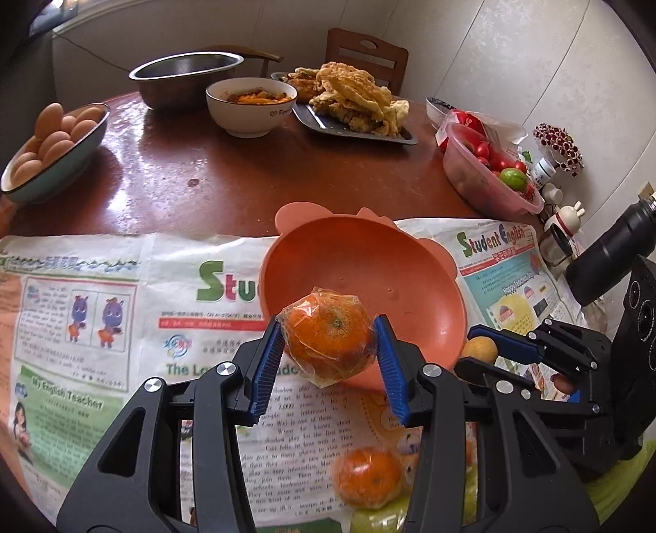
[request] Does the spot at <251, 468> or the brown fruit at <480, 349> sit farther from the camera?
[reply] the brown fruit at <480, 349>
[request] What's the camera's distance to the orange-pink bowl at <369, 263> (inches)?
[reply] 8 inches
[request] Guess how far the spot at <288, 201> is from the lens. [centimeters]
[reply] 23 centimeters
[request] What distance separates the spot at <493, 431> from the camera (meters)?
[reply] 0.05 meters
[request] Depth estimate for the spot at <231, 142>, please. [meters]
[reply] 0.26 meters
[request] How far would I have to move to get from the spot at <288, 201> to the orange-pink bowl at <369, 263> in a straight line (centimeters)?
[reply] 10 centimeters
